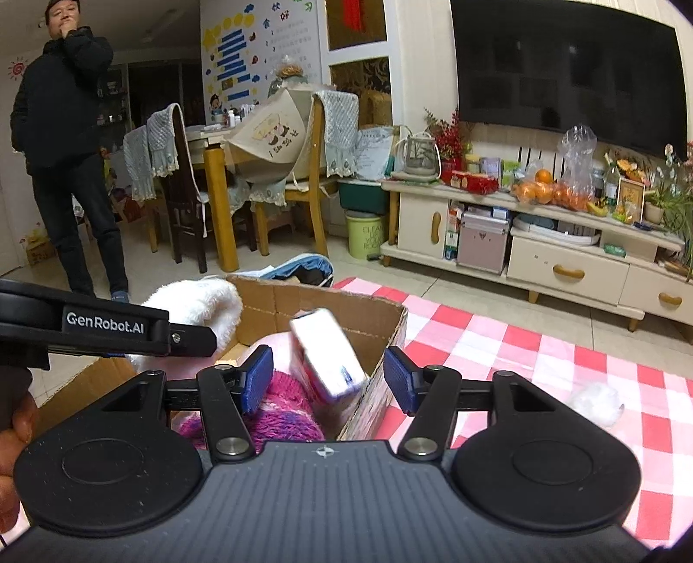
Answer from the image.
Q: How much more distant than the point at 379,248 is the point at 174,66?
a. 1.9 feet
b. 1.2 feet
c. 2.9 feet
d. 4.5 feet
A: d. 4.5 feet
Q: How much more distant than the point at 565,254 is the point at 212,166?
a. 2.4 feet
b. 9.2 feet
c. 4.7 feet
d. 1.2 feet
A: d. 1.2 feet
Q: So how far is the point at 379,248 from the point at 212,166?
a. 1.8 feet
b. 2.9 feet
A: b. 2.9 feet
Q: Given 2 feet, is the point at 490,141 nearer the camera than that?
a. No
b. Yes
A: a. No
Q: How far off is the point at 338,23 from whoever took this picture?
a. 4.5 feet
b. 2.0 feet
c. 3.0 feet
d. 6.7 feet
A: a. 4.5 feet
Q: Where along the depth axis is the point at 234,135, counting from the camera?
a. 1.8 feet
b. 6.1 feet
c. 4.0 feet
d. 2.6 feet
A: c. 4.0 feet
